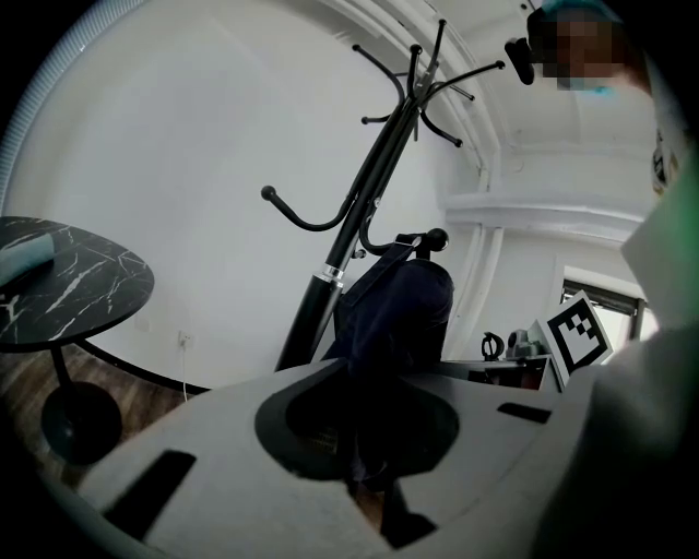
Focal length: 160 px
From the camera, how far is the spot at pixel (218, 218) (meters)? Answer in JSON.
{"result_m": 0.599}
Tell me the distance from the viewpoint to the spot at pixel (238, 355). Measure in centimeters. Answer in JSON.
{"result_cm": 76.4}
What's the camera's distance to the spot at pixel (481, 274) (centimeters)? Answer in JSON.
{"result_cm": 120.9}
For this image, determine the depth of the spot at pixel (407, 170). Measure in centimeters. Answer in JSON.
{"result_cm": 110.9}
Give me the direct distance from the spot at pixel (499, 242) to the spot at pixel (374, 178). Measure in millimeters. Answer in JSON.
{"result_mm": 1592}
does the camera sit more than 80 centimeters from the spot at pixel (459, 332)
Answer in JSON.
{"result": true}
